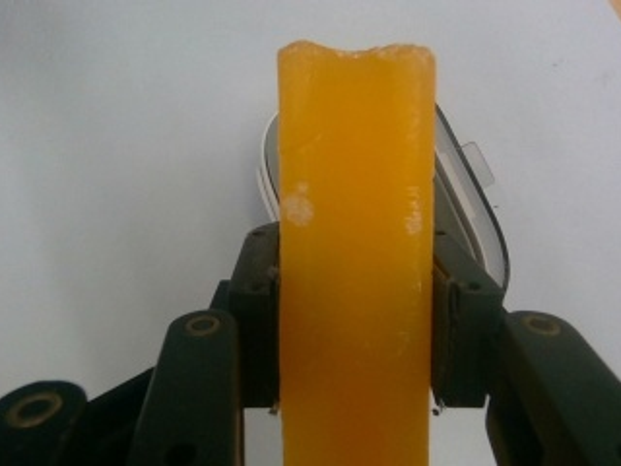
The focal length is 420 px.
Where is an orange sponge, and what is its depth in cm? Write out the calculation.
Position in the image: (356, 253)
Opposite edges: (280, 253), (431, 253)
Span in the image = 431 - 280 = 151 px
Physical span ≈ 2.9 cm
Depth = focal length * physical span / span in the image = 420 * 2.9 / 151 = 8.1 cm
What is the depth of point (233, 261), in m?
0.227
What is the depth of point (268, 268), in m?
0.085
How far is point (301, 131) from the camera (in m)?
0.077
